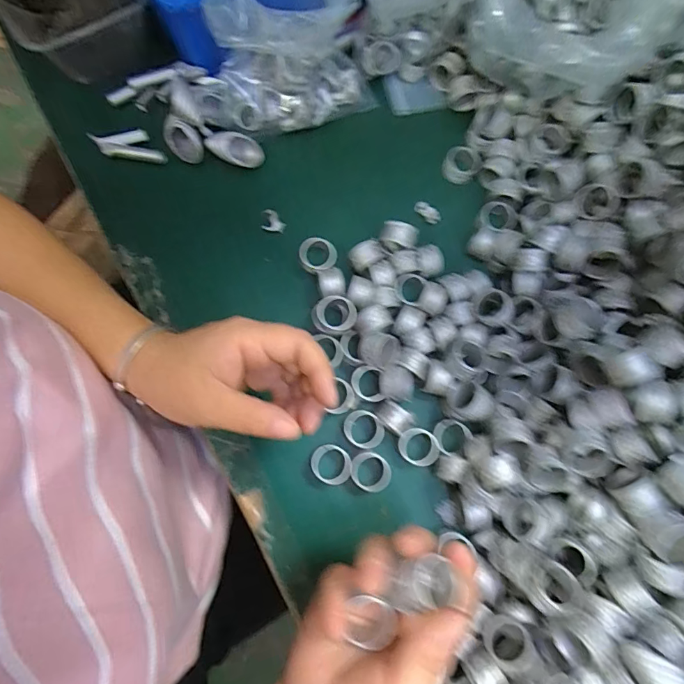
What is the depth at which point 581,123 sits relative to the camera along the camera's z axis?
1.119 feet

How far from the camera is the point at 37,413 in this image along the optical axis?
0.212 metres

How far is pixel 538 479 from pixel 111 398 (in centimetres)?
29.0

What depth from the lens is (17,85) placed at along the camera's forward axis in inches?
50.26

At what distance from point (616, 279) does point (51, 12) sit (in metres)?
0.489

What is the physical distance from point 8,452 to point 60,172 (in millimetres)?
480

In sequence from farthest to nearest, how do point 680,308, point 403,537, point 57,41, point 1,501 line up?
point 57,41 → point 680,308 → point 403,537 → point 1,501

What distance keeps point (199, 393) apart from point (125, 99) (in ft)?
1.054

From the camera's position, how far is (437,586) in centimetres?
22.3

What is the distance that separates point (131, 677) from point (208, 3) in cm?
42.5

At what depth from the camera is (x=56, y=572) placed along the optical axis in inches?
7.54

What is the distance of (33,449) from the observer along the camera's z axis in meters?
0.207

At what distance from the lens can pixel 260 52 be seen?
34.4 centimetres

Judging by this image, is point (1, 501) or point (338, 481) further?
point (338, 481)

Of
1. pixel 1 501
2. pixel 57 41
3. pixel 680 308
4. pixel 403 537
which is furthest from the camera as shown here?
pixel 57 41

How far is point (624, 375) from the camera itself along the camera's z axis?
0.261m

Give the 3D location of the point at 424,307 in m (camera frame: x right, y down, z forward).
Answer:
(0.068, -0.028, 0.345)

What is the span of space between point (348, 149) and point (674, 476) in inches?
14.03

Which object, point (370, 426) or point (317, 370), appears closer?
point (317, 370)

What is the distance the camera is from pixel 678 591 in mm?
242

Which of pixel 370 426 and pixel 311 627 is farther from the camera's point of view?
pixel 370 426

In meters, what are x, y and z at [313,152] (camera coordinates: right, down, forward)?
(-0.026, -0.177, 0.392)

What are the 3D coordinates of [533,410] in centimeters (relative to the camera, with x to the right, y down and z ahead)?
(14.7, 5.2, 32.2)
